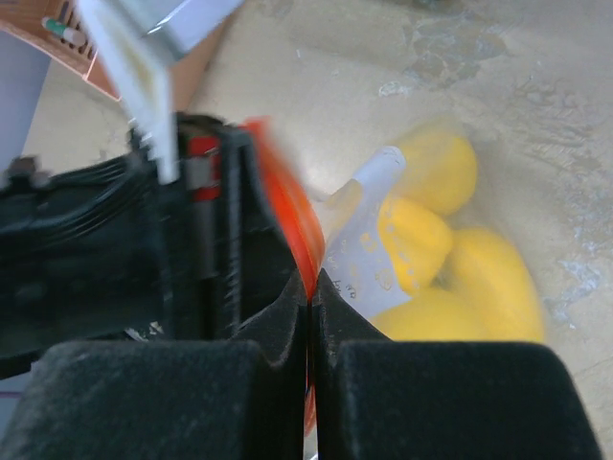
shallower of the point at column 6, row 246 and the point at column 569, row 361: the point at column 6, row 246
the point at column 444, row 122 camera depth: 14 in
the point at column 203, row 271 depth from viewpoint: 5 in
